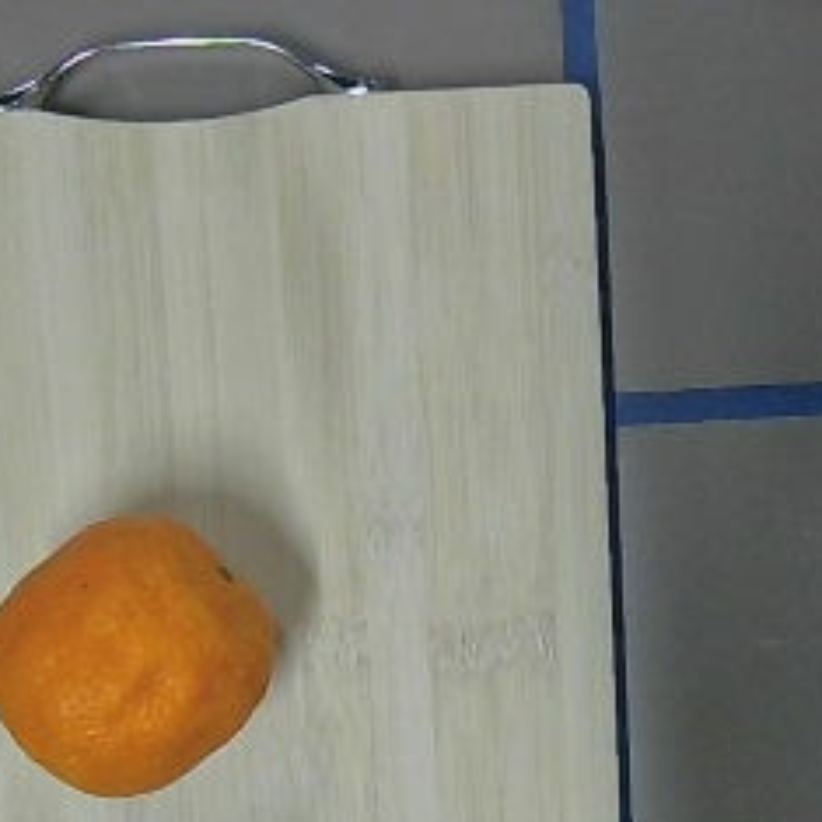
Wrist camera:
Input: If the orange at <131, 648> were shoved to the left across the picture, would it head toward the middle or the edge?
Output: the edge
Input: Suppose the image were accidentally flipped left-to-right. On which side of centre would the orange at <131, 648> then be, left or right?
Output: right
